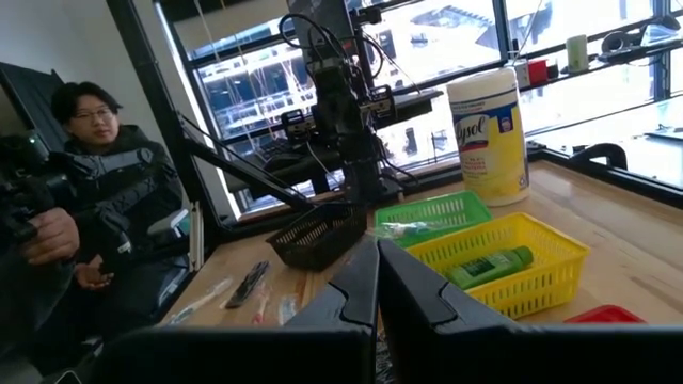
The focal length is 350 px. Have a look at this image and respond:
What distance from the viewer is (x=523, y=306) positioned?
32.0 centimetres

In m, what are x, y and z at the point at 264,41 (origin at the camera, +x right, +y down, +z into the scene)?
(-0.752, -1.352, 3.076)

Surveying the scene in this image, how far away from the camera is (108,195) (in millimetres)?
789

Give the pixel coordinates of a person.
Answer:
[96, 160]

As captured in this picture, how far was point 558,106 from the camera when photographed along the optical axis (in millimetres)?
3172

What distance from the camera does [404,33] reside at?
3275mm

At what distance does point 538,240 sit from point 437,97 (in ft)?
2.95

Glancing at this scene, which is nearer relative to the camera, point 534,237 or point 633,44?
point 534,237

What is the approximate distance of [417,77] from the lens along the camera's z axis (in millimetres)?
3363

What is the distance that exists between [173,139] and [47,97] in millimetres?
2261

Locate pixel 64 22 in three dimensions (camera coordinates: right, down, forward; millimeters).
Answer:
(-2160, -1293, 2614)

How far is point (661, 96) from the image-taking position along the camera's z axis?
3079 mm

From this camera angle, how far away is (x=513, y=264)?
37.4cm

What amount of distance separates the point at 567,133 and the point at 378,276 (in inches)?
144.95

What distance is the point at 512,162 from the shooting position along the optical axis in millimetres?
538

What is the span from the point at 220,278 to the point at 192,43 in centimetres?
297.9

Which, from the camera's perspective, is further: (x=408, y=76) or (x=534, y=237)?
(x=408, y=76)

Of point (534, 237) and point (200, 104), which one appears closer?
point (534, 237)
